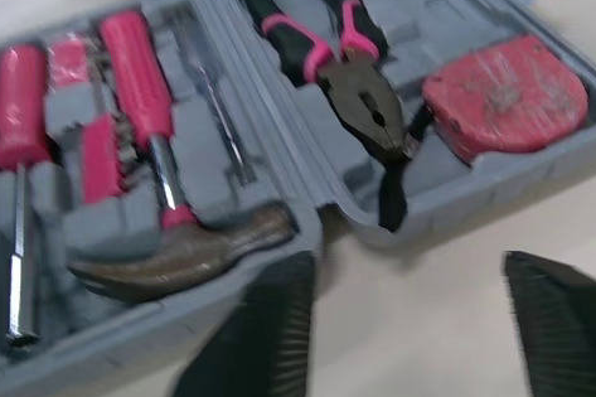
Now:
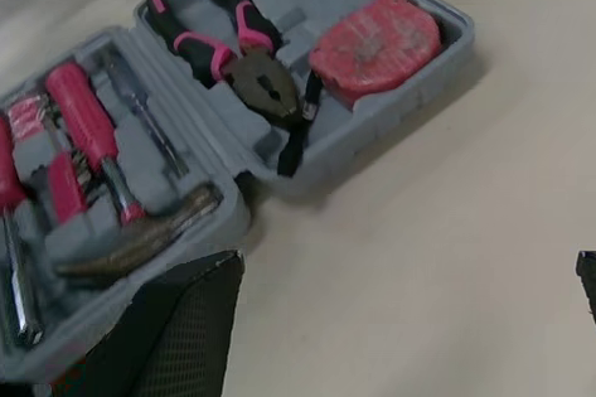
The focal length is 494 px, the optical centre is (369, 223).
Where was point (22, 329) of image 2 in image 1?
[12, 334]
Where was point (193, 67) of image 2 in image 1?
[282, 58]
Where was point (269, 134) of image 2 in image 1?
[364, 164]
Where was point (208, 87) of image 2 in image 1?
[297, 87]
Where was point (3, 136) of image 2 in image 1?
[37, 75]
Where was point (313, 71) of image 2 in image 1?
[426, 102]
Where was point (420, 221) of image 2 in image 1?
hidden
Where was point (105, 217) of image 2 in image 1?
[144, 211]
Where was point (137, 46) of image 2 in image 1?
[219, 14]
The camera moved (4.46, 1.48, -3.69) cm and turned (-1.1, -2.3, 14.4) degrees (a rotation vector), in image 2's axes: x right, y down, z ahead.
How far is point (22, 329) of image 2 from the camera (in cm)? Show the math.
Same point in image 1: (12, 334)
Lens distortion: too large to triangulate
Estimated depth: about 19.7 cm
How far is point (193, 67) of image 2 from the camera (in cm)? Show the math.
Same point in image 1: (282, 58)
Lens distortion: small
Corrected for the turn = (282, 58) rotated by (1.1, 2.3, -14.4) degrees = (262, 73)
Shift in x = 262 - 193 = 69 px
Pixels from centre = 262 - 369 = -107 px
Depth = (focal length * move right - pixels from centre * move ahead) / shift = (494 * 4.46 - (-107) * (-3.69)) / 69 = (2203.24 - 394.83) / 69 = 1808.41 / 69 = 26.2 cm
